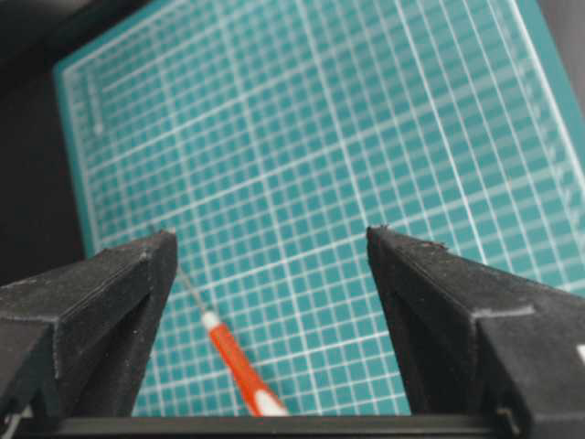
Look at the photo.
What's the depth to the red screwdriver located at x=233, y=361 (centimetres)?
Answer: 31.9cm.
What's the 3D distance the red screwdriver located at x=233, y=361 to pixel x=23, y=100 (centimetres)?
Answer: 26.1cm.
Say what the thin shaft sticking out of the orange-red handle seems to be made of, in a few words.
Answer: Metal
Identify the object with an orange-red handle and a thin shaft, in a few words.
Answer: A screwdriver
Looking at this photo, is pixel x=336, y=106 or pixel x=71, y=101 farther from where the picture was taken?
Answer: Pixel x=71, y=101.
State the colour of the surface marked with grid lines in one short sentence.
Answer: The surface is teal green.
